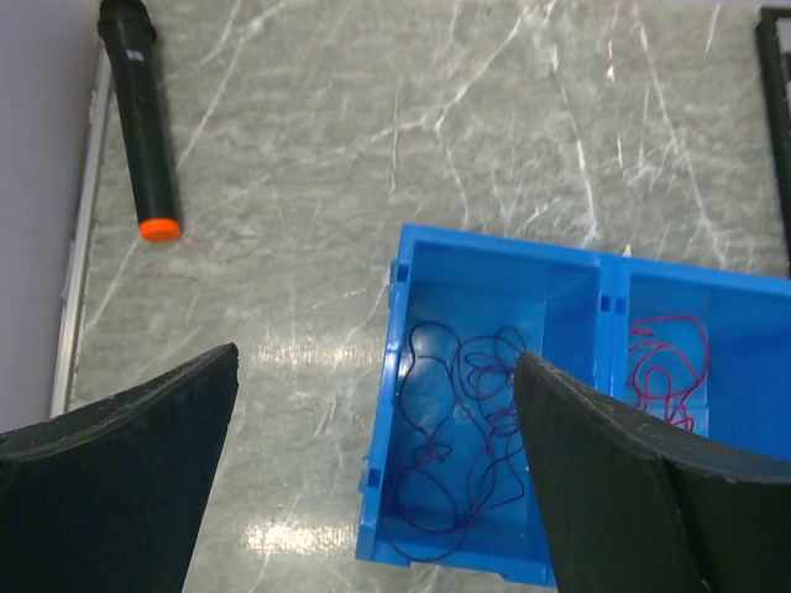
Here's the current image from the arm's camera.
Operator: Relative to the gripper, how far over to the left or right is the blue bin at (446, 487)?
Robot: Probably 5 cm right.
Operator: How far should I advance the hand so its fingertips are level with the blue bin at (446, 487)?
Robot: The blue bin at (446, 487): 6 cm.
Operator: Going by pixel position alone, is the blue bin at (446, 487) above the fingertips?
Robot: No.
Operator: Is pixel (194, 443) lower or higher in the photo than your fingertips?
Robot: Pixel (194, 443) is lower in the photo.
